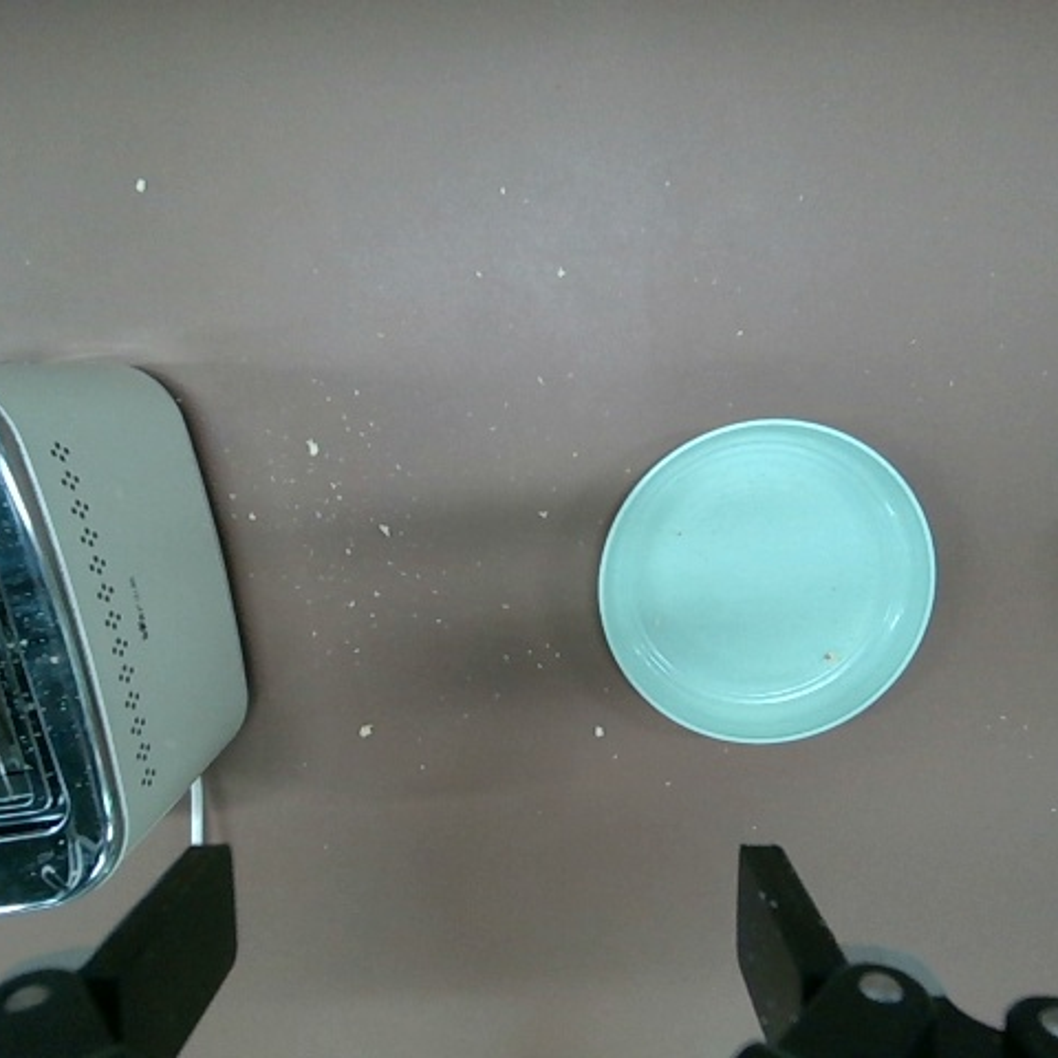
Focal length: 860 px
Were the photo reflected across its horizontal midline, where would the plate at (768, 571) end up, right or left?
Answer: right
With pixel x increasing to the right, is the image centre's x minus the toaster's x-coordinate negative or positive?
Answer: positive
